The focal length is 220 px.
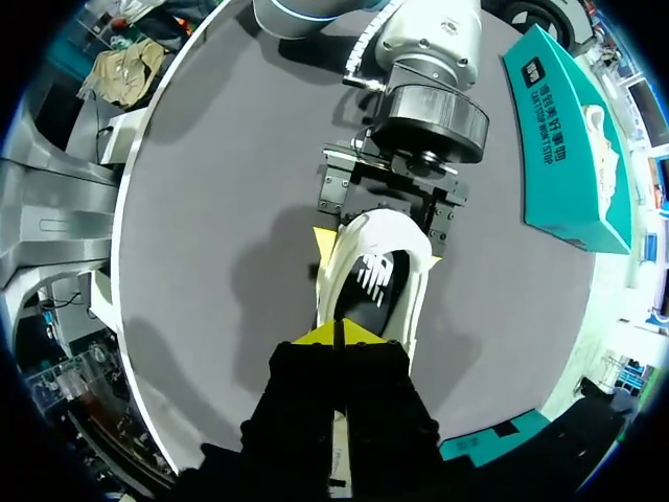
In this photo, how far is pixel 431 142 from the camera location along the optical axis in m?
0.110

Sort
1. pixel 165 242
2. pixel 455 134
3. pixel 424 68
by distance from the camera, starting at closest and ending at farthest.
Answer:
pixel 455 134 → pixel 424 68 → pixel 165 242

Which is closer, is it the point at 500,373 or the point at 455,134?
the point at 455,134

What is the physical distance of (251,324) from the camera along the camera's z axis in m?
0.234

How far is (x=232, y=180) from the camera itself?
0.234 m

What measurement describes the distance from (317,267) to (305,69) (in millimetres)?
264

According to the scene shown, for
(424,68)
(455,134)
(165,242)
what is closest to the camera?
(455,134)

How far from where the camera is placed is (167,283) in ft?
0.764

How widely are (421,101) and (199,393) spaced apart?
432mm

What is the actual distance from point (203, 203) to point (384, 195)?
0.217m

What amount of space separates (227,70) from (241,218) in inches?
9.61

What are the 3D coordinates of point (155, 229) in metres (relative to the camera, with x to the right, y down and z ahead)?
(-0.259, -0.016, 0.232)

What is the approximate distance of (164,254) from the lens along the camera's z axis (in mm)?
233

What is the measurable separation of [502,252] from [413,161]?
20.0cm

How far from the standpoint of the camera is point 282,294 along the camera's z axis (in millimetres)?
235

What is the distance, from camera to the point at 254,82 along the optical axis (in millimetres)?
234

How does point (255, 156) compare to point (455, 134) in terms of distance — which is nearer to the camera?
point (455, 134)

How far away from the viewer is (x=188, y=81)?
0.232 metres

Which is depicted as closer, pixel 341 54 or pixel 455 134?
pixel 455 134

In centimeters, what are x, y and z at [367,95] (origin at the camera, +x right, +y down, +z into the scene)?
(3.5, -18.4, 23.7)

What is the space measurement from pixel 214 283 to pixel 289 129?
20.5 centimetres

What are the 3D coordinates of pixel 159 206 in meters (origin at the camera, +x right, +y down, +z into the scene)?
(-0.252, -0.048, 0.233)

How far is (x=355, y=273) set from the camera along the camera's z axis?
0.655 ft
